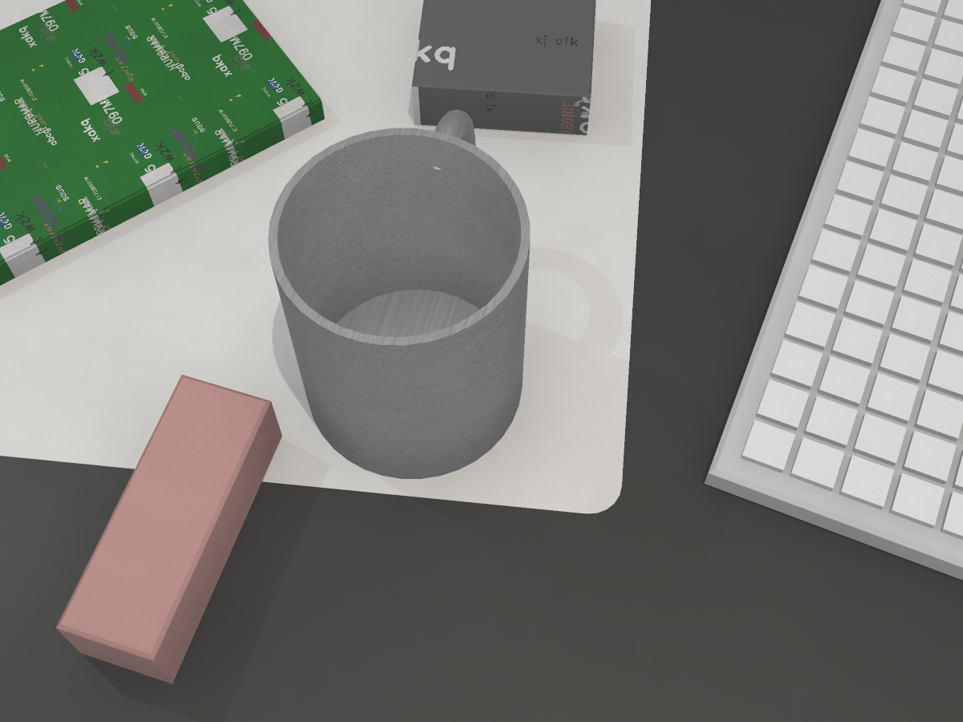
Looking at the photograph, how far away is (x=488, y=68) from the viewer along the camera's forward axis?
56.0 centimetres

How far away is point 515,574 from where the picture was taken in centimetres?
47.9

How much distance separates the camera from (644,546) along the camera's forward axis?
1.587 ft

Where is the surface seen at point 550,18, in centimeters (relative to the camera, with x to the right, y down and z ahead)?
(3.1, -15.3, 57.4)

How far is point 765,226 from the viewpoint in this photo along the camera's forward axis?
55.3 cm

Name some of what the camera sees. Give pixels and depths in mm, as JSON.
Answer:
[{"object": "mug", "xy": [406, 273], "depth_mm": 523}, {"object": "block", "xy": [172, 529], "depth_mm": 452}]

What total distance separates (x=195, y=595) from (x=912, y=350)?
0.942ft

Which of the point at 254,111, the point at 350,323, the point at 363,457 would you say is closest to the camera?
the point at 363,457

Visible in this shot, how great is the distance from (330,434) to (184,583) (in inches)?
3.21

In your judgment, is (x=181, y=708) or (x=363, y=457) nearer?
(x=181, y=708)

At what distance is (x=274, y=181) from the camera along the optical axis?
22.24 inches

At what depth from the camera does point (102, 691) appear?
45.8cm

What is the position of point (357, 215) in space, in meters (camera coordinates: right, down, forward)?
(-0.046, -0.054, 0.478)

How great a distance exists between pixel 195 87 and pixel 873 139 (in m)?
0.30

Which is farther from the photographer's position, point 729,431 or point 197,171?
point 197,171

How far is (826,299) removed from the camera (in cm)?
51.6

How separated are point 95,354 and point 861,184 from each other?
32.5 centimetres

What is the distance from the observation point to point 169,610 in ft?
1.44
